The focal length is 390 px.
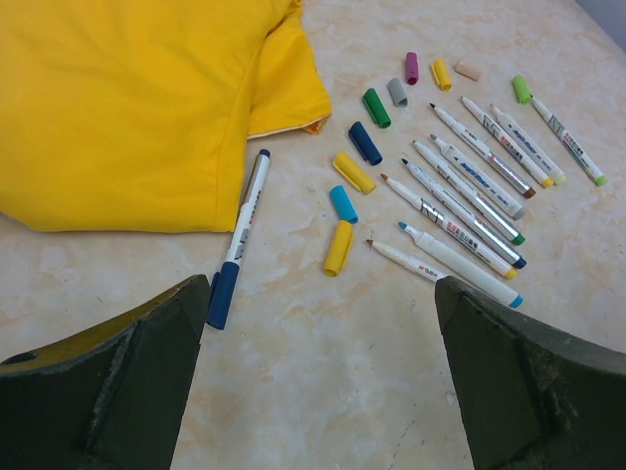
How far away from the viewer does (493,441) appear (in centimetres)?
9.8

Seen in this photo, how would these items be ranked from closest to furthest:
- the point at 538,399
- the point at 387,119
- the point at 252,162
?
the point at 538,399 < the point at 252,162 < the point at 387,119

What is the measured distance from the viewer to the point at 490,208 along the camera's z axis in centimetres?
33.4

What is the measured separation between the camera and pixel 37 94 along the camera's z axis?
0.215 meters

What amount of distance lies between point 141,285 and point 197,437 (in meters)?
0.092

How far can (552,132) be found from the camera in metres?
0.437

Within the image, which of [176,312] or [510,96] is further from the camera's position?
[510,96]

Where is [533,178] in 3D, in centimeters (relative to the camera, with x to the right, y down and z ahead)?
(22.3, -5.7, 38.6)

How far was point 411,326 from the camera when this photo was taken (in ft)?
0.881

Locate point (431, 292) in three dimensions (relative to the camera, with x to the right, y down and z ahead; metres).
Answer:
(0.088, 0.043, 0.287)

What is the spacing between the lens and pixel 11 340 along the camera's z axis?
0.665ft

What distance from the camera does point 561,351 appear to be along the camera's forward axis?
7.7cm

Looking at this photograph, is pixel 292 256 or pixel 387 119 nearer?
pixel 292 256

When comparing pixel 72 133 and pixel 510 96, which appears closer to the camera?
pixel 72 133

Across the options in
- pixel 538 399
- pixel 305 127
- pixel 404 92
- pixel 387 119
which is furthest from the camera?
pixel 404 92

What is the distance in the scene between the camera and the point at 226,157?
0.272 metres

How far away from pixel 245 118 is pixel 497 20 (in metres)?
0.454

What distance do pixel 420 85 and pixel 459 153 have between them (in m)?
0.103

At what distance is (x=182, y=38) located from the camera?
0.919ft

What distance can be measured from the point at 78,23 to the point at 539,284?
384mm

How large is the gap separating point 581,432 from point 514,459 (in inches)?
1.16

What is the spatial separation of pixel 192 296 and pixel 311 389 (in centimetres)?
12.6

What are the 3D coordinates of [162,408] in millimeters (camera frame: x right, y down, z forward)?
(-42, 49, 109)
